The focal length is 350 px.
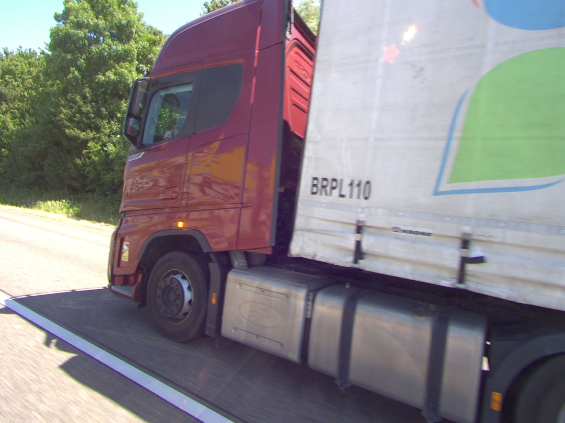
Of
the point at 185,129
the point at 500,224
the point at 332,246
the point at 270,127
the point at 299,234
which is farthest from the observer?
the point at 185,129

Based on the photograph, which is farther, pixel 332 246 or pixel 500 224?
pixel 332 246

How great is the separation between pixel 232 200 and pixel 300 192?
2.61 feet

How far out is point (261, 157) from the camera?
130 inches

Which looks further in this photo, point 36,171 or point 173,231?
point 36,171

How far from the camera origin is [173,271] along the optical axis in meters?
3.91

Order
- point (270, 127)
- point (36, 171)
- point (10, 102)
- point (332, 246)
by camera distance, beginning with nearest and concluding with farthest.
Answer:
point (332, 246), point (270, 127), point (36, 171), point (10, 102)

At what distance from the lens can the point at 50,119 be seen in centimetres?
2558

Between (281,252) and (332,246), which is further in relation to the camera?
(281,252)

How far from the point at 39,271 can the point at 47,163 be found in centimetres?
2546

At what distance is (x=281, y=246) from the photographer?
311 cm

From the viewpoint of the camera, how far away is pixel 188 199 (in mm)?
3841

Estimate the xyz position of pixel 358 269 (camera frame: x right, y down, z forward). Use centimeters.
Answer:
(59, 43, 269)

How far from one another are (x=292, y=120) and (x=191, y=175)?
1.34m

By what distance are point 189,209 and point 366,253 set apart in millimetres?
2069

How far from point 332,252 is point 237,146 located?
144cm

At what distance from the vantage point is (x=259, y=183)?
326cm

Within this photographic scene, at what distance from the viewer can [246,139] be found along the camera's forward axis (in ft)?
11.4

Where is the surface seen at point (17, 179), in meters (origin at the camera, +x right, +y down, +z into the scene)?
(-23.21, -2.69, 30.96)

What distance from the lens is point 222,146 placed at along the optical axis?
3.62m

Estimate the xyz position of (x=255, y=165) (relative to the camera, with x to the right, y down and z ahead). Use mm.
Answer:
(-255, -417, 3336)

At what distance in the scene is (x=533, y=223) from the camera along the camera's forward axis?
80.5 inches

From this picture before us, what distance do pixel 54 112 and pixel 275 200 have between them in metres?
27.9
